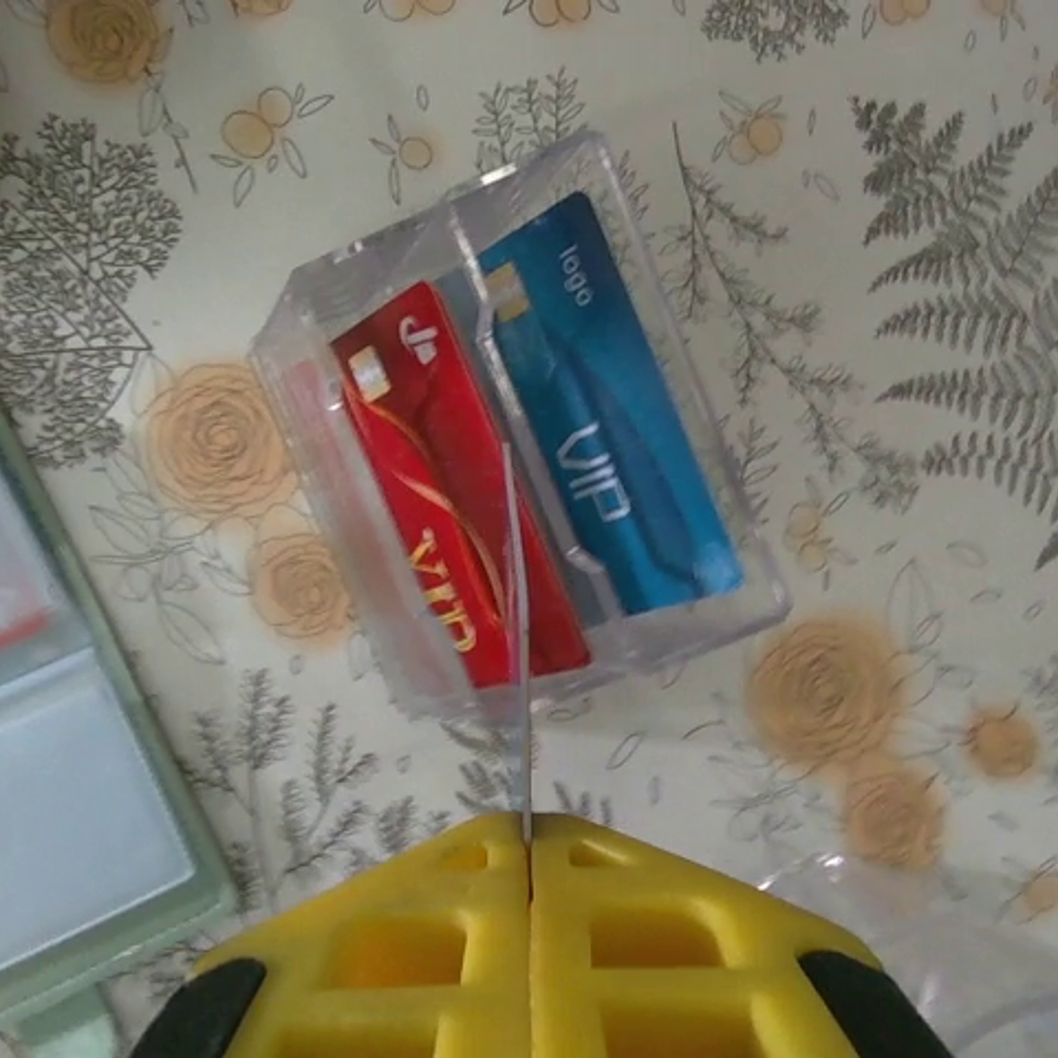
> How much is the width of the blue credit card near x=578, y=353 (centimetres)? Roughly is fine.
Looks like 3 centimetres.
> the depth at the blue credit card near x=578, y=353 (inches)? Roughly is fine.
7 inches, roughly.
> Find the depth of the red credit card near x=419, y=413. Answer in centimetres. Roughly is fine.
I'd say 19 centimetres.
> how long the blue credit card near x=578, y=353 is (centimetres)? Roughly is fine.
Looks like 8 centimetres.
